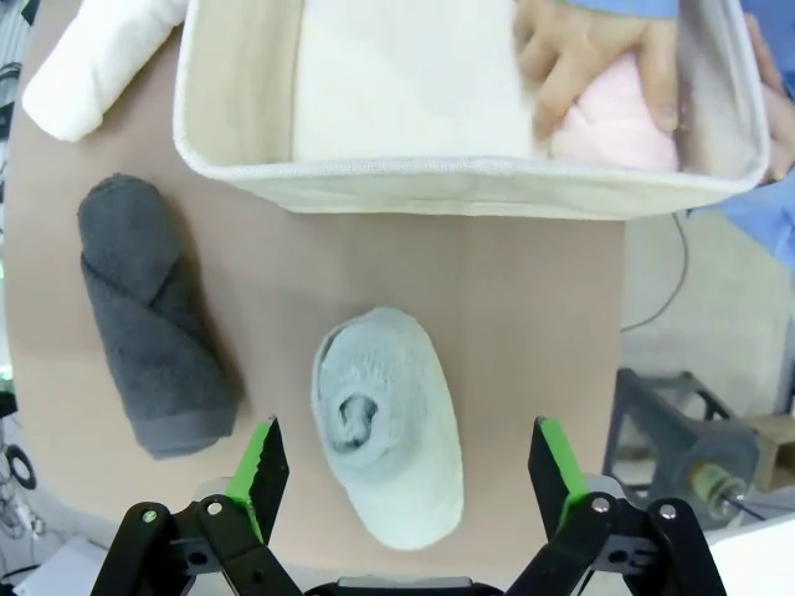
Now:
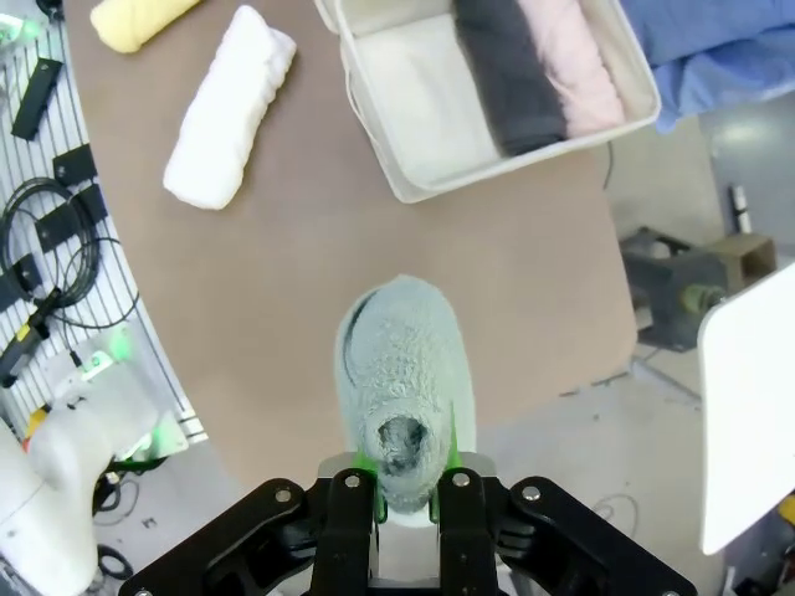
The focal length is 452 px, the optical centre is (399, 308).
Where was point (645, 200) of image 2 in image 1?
[701, 342]
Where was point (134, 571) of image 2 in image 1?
[38, 485]
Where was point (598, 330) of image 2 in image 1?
[524, 515]
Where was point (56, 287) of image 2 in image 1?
out of view
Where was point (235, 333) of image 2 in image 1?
[58, 299]
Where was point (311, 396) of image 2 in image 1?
[108, 414]
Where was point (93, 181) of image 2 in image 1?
hidden
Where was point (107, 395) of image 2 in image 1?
out of view
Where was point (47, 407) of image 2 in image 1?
out of view
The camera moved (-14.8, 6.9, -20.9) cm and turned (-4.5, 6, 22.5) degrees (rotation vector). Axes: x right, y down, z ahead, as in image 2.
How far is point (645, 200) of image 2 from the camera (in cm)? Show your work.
Match in image 1: (701, 342)
Lens distortion: too large to triangulate
Depth: about 150.1 cm
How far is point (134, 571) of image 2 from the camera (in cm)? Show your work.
Match in image 1: (38, 485)
Lens distortion: too large to triangulate
Depth: about 162.2 cm
